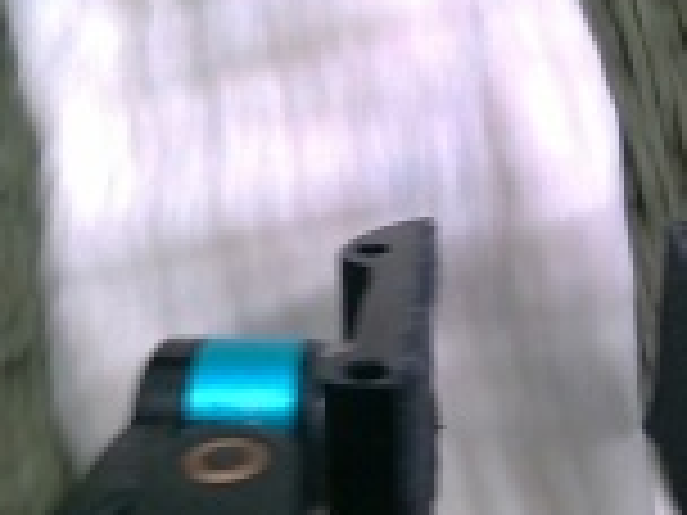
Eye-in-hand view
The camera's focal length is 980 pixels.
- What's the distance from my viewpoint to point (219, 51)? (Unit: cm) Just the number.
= 14.8
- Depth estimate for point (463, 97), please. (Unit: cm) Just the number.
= 14.6
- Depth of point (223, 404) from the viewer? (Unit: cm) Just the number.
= 8.0
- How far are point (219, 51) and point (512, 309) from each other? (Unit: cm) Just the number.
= 5.8
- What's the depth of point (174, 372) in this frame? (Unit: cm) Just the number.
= 8.2
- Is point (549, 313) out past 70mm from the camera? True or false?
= true
